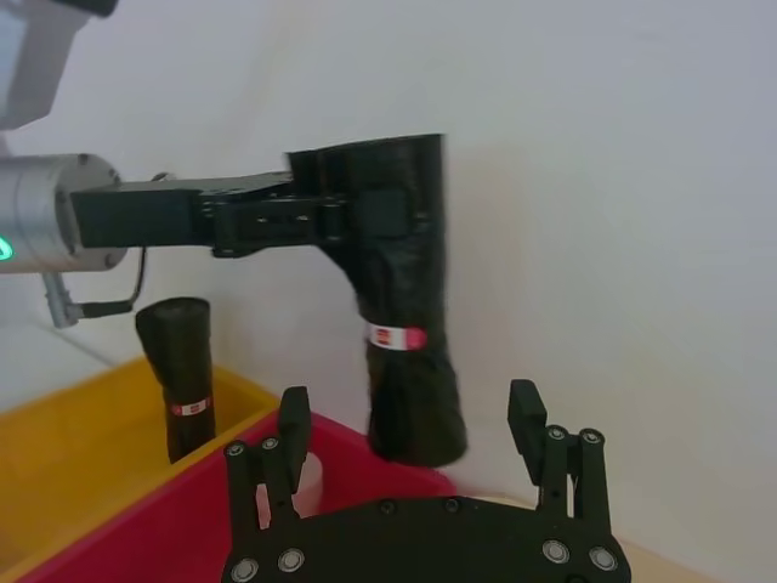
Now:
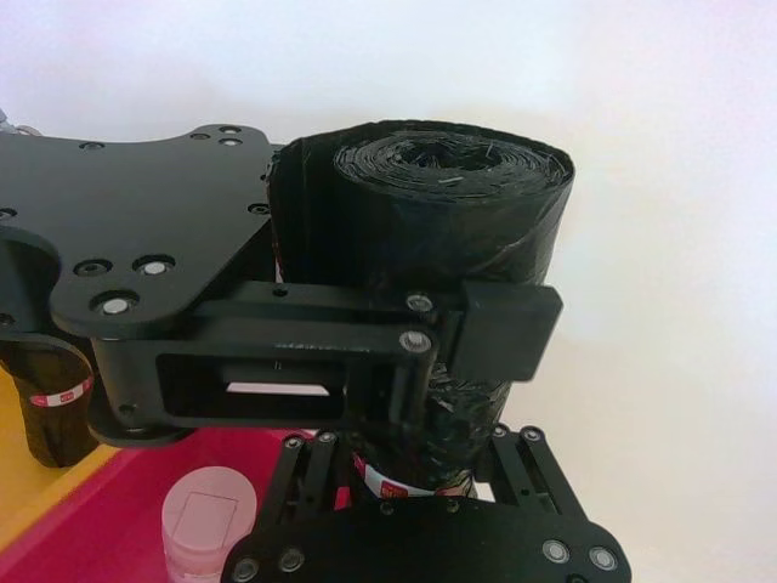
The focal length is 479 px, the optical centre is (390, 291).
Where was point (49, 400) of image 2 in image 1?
[183, 409]
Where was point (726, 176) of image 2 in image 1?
[600, 172]
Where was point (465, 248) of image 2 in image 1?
[357, 170]
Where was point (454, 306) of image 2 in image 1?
[354, 192]
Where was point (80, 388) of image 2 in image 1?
[204, 403]
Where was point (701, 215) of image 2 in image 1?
[594, 200]
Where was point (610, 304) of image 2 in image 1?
[556, 277]
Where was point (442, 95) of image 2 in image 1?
hidden
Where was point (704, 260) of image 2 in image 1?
[606, 231]
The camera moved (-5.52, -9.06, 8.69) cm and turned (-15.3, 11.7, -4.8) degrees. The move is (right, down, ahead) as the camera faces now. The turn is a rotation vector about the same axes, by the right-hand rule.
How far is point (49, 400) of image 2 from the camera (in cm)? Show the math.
In image 1: (183, 409)
Lens distortion: small
Without the rotation = (183, 409) rotated by (15.3, -11.7, 4.8) degrees = (56, 261)
Disparity in y = 261 - 400 = -139 px
Pixels from centre = 261 - 291 = -30 px
Depth = (focal length · move down - pixels from centre · move ahead) / disparity = (479 · (-9.06) - (-30) · 8.69) / (-139) = (-4339.74 - (-260.7)) / (-139) = -4079.04 / (-139) = 29.3 cm
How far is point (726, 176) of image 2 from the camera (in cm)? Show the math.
In image 1: (600, 172)
Lens distortion: small
Without the rotation = (600, 172) rotated by (15.3, -11.7, 4.8) degrees = (521, 53)
Disparity in x = 521 - 726 = -205 px
Pixels from centre = 521 - 390 = 131 px
Depth = (focal length · move right - pixels from centre · move ahead) / disparity = (479 · (-5.52) - 131 · 8.69) / (-205) = (-2644.08 - 1138.39) / (-205) = -3782.47 / (-205) = 18.5 cm
